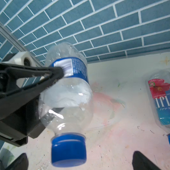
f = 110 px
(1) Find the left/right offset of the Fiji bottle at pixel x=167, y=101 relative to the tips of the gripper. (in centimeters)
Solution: right 19.0 centimeters
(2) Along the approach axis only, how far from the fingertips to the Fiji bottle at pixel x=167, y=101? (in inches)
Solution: roughly 5.4 inches
